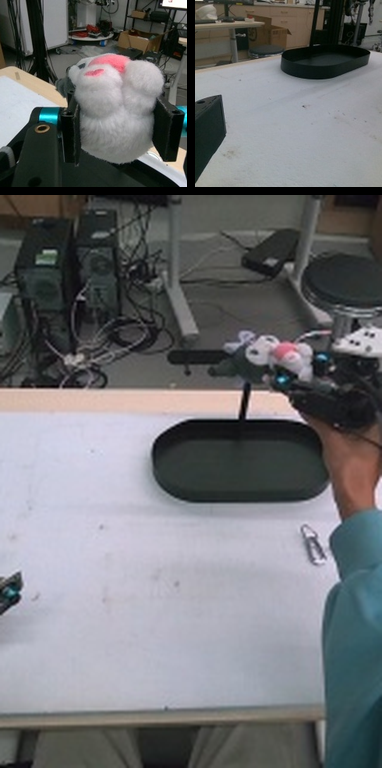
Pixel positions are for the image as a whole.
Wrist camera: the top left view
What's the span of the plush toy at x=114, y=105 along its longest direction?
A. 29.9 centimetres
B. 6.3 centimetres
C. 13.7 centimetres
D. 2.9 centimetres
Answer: B
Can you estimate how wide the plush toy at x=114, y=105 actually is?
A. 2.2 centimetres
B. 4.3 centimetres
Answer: B
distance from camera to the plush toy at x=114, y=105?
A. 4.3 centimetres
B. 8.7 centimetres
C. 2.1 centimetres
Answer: B
